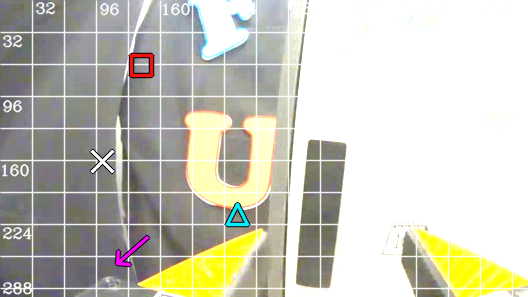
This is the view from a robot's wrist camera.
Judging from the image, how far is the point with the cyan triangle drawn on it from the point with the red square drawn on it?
71.7 centimeters
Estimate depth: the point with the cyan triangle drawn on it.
85.8 centimeters
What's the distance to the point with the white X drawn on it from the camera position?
94.8 centimeters
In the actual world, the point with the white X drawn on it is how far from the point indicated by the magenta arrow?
45.9 centimeters
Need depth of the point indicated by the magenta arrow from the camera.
96.9 centimeters
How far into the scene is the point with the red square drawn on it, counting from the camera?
100.8 centimeters
